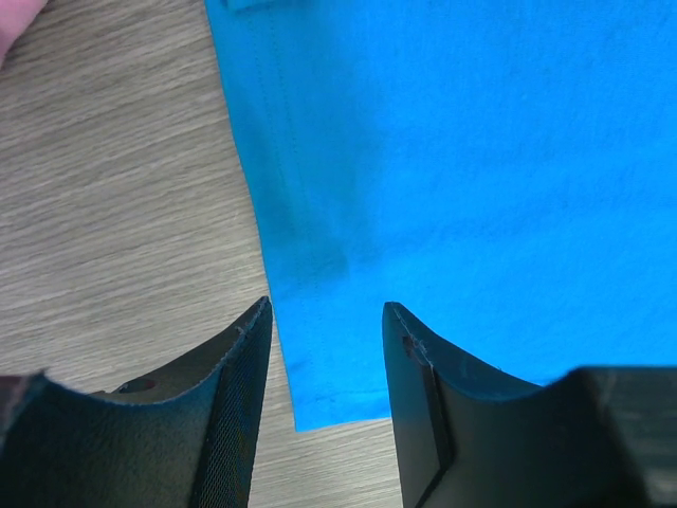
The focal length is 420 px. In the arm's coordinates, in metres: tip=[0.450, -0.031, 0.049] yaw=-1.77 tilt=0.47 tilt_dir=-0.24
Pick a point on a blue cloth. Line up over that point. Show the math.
Blue cloth: pixel (461, 161)
Going straight down, the gripper lands at: (329, 268)
Error right in the picture: about 0.051 m
Error up in the picture: about 0.046 m
Picture right, in the arm's axes = (cos(yaw), sin(yaw)) = (cos(-1.77), sin(-1.77)) = (-0.198, -0.980)
Picture up, in the arm's axes = (-sin(yaw), cos(yaw)) = (0.980, -0.198)
Move = error right * picture right + error up * picture up = 0.051 * (-0.198, -0.980) + 0.046 * (0.980, -0.198) = (0.035, -0.059) m
Target = tip + move = (0.450, -0.031) + (0.035, -0.059) = (0.485, -0.090) m
Length of the move = sqrt(0.035^2 + (-0.059)^2) = 0.069 m
Lined up before moving (within 0.02 m)? 0.069 >= 0.02, so no
